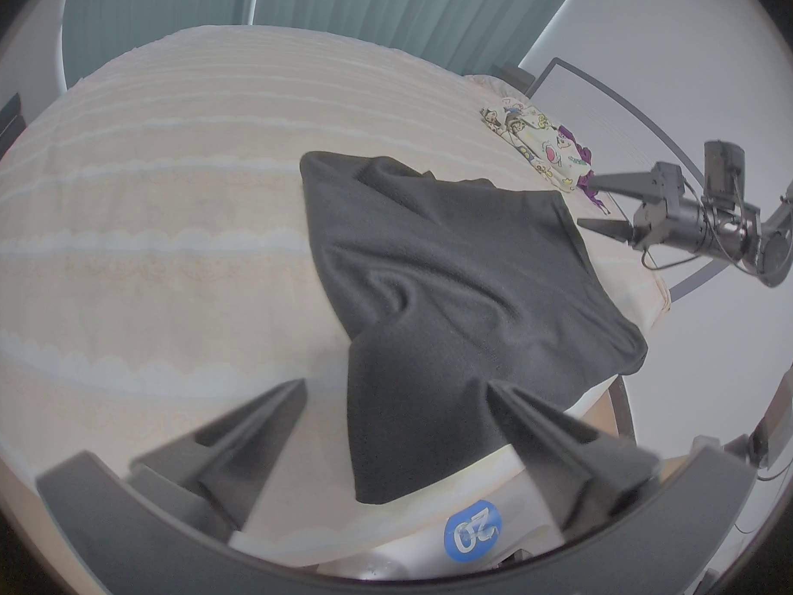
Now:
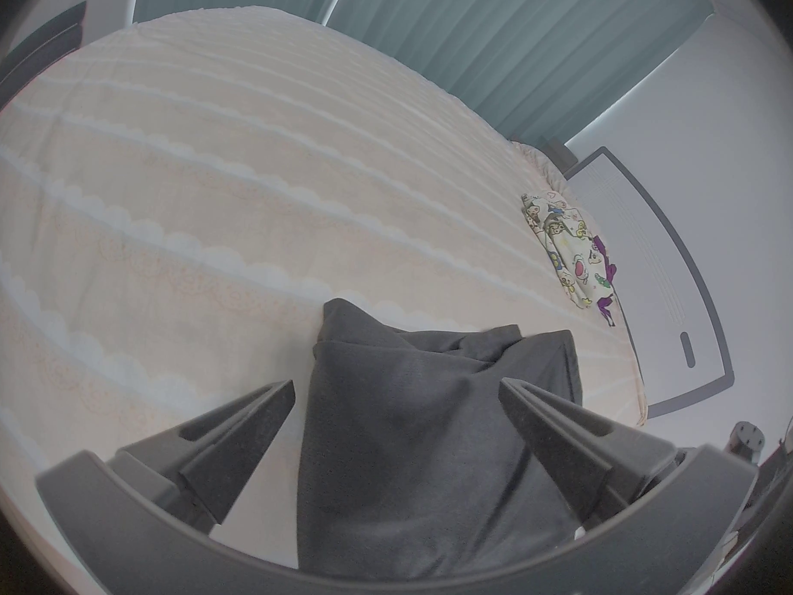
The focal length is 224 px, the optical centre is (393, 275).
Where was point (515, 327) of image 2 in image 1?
[487, 181]
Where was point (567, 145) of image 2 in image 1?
[520, 66]
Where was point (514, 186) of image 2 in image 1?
[471, 104]
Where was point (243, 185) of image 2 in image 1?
[229, 124]
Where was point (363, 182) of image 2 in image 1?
[321, 108]
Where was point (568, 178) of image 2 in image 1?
[530, 96]
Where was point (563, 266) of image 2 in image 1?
[534, 156]
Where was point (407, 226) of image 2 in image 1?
[367, 128]
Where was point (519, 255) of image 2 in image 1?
[483, 146]
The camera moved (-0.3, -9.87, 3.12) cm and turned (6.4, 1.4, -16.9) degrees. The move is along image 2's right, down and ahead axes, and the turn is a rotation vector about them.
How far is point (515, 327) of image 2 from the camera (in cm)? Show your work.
In image 1: (487, 181)
Lens distortion: too large to triangulate
Depth by eye ≈ 20.6 cm
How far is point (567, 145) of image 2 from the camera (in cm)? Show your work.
In image 1: (520, 66)
Lens distortion: too large to triangulate
Depth by eye ≈ 129.6 cm
